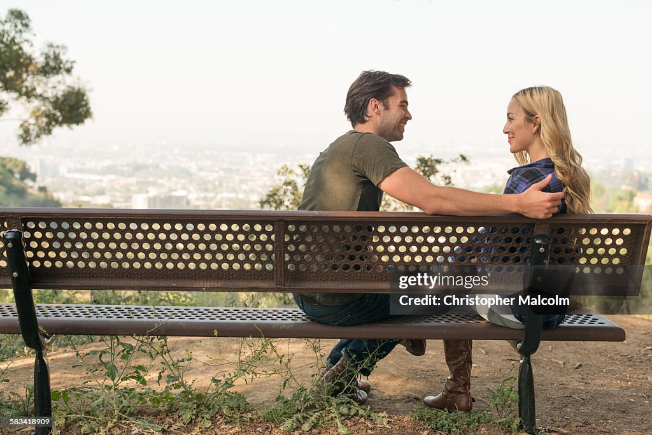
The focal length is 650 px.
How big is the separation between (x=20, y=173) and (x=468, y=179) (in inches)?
1010

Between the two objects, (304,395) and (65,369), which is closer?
(304,395)

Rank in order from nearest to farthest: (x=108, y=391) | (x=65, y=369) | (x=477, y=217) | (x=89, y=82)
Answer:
(x=477, y=217)
(x=108, y=391)
(x=65, y=369)
(x=89, y=82)

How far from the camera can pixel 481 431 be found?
2.82m

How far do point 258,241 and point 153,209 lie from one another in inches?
16.7

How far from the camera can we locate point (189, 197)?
32.8 metres

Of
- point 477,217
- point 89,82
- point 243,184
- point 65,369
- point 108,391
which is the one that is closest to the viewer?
point 477,217

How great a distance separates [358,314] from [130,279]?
0.95 m

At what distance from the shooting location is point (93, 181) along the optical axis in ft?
137

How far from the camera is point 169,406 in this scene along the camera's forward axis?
2.99m

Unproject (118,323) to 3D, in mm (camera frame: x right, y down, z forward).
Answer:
(-865, 441, 2725)

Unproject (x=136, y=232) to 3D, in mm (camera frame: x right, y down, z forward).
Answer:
(-747, 60, 2576)

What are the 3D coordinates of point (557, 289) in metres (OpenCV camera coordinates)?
(0.94, 0.29, 2.66)

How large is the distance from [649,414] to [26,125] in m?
14.0

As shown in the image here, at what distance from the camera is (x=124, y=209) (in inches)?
98.2

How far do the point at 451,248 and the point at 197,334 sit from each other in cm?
111

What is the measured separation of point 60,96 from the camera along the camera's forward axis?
45.5 feet

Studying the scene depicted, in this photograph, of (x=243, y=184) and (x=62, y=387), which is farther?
(x=243, y=184)

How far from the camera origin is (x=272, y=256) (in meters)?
2.66

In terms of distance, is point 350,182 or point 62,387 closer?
point 350,182

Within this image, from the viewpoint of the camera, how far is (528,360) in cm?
279

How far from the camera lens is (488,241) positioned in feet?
8.67

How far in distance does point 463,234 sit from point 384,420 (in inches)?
36.3
